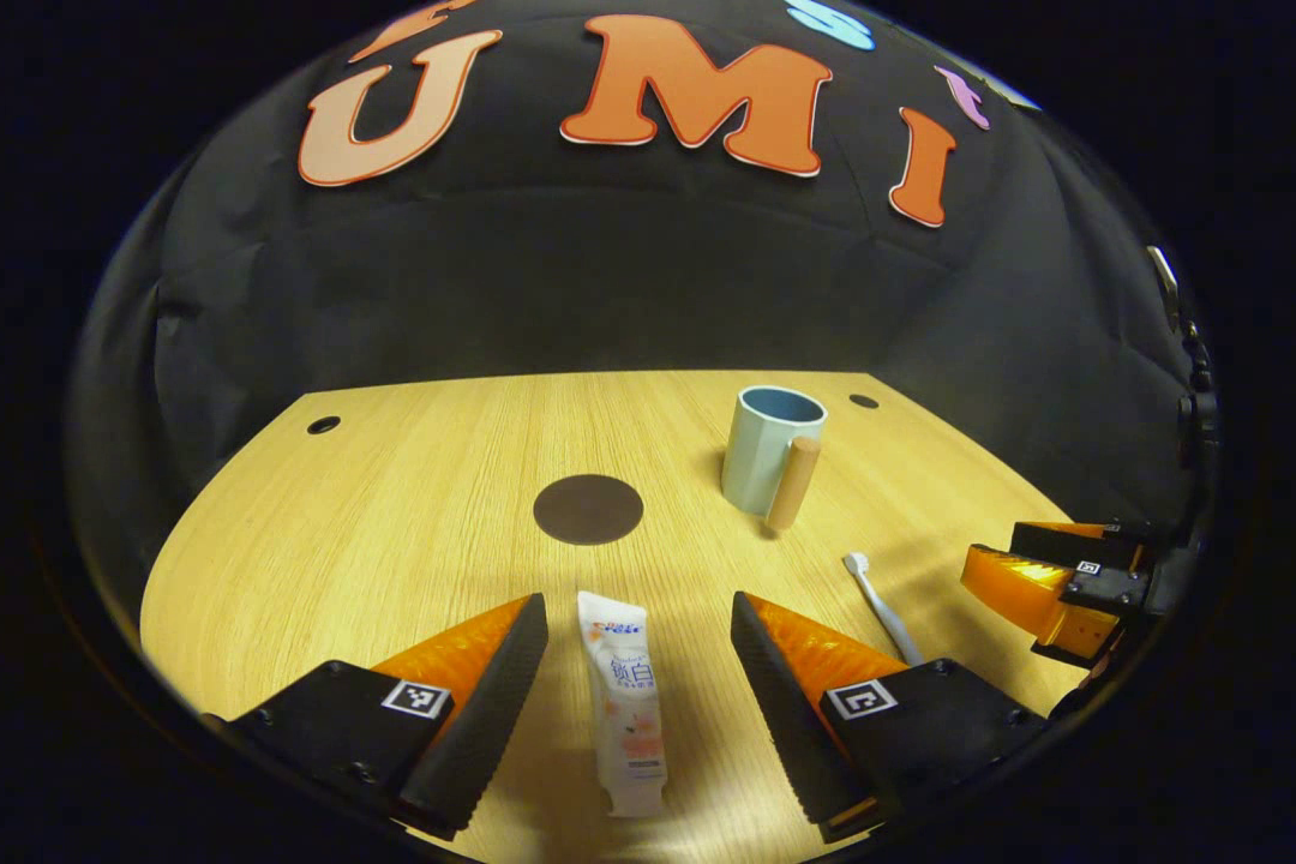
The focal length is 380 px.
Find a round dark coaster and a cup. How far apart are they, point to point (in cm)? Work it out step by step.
Round dark coaster: pixel (589, 509), depth ~ 28.2 cm
Cup: pixel (772, 450), depth ~ 25.4 cm
Gap in the image plane ~ 13.8 cm
Depth gap = 28.2 - 25.4 = 2.8 cm
Total distance = sqrt(gap in the image plane**2 + depth gap**2) = sqrt(13.8**2 + 2.8**2) = 14.1 cm
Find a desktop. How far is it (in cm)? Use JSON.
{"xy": [375, 529], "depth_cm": 23.6}
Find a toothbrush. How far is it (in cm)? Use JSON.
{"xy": [881, 606], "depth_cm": 19.7}
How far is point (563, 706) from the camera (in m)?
0.15
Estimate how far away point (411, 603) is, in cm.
18.6
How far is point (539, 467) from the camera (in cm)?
33.0
